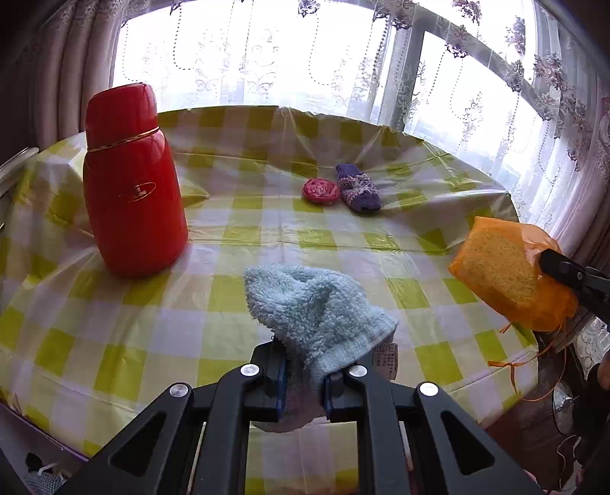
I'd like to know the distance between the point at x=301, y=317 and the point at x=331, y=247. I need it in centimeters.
26.7 cm

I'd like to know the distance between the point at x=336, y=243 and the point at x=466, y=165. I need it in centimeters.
35.7 cm

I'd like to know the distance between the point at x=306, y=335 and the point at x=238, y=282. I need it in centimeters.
20.1 cm

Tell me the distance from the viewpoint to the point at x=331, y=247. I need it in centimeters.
35.0 cm

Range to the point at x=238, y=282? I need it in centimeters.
27.3 cm

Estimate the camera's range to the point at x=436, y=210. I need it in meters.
0.387 m

